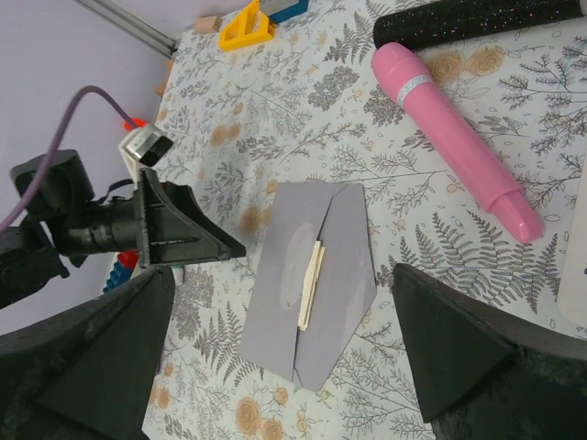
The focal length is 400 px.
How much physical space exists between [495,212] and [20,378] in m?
0.320

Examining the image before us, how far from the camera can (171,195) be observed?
1.590ft

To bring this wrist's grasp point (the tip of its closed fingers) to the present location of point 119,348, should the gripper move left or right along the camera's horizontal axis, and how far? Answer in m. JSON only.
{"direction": "left", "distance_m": 0.040}

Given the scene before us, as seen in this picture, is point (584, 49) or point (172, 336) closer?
point (584, 49)

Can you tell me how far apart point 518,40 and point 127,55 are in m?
0.766

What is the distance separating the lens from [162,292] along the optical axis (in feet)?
0.441

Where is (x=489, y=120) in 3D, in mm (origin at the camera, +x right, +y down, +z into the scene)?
(173, -88, 355)

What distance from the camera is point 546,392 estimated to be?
0.062 m

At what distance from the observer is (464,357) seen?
9.0 cm

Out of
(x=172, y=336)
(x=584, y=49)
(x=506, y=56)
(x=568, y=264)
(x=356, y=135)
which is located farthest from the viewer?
(x=172, y=336)

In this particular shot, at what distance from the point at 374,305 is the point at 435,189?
0.405 ft

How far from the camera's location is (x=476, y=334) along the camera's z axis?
0.085 m

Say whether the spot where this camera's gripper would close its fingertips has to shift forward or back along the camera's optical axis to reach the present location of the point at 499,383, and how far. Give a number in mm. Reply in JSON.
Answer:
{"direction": "back", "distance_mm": 73}

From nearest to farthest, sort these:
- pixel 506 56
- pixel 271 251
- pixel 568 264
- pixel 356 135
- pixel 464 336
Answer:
pixel 464 336
pixel 568 264
pixel 506 56
pixel 356 135
pixel 271 251

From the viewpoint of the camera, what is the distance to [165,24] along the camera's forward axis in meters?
0.826

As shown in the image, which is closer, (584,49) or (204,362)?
(584,49)

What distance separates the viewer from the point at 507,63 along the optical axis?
0.356 metres

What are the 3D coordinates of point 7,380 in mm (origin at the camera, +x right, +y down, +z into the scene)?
(-45, 25, 60)

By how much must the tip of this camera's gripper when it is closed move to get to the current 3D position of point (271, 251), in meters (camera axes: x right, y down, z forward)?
(-0.023, 0.019, 0.339)

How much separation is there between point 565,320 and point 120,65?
34.86 inches

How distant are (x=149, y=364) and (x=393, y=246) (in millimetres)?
299

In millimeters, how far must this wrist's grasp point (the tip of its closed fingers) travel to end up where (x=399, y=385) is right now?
252

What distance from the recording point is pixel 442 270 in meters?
0.348

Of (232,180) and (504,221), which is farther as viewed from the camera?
(232,180)

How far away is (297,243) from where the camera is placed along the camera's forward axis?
465 millimetres

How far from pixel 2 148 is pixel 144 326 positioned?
778mm

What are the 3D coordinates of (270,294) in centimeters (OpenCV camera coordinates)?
(-2.8, 8.9, 47.3)
